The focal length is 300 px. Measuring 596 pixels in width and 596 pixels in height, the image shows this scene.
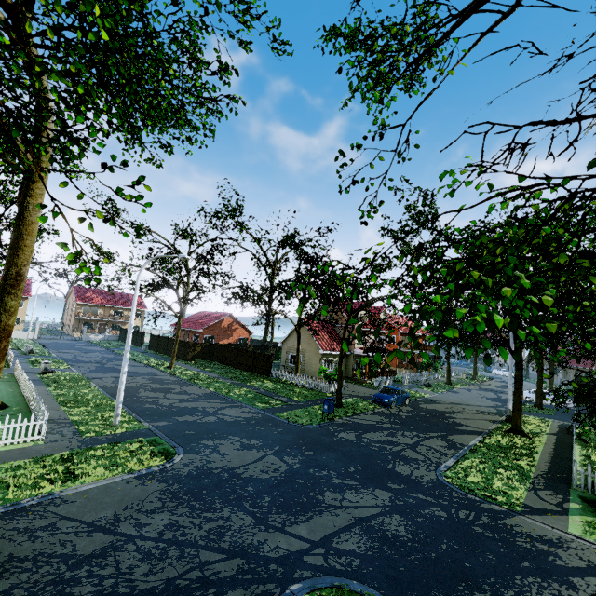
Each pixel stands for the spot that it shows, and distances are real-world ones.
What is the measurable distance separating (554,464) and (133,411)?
22541mm

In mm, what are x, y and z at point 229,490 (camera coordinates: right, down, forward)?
(-2288, 6428, 9961)

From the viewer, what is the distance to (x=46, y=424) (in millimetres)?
12227

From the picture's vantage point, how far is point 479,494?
37.1 ft

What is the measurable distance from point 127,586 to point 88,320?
66978 mm

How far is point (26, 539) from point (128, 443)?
566 centimetres

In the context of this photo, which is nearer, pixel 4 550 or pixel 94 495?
pixel 4 550

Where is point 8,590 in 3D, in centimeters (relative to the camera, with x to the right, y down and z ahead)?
(-559, 566, 576)

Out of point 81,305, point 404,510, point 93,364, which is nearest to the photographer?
point 404,510

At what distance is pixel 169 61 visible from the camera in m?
13.0

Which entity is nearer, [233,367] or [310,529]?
[310,529]

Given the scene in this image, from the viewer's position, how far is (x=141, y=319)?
222 feet

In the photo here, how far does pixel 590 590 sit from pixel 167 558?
10.2 m

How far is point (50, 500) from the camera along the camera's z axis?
856 cm

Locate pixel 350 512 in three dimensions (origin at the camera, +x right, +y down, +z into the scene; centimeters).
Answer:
(166, 676, 938)

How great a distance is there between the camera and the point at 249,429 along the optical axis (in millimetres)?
15875

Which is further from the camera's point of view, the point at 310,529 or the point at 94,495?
the point at 94,495

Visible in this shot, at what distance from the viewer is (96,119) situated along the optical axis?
6.13m

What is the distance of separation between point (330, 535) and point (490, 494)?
7.16m

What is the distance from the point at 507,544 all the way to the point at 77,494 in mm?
12701

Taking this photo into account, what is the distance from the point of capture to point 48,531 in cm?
738

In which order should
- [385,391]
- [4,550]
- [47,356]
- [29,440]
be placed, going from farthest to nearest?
[47,356], [385,391], [29,440], [4,550]

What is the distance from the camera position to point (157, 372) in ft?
97.4
